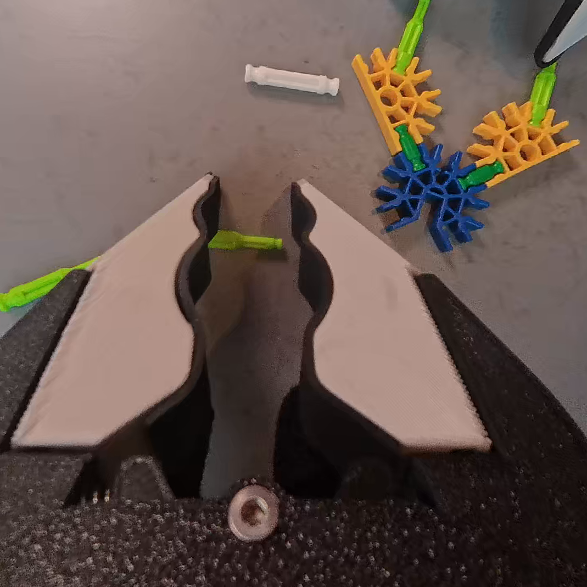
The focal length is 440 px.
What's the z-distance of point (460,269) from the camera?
16.0 centimeters.

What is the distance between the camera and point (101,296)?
8.8 centimeters.

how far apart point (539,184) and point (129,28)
15.9 centimeters.

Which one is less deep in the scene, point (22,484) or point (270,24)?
Point (22,484).

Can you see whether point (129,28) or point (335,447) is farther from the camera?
Point (129,28).

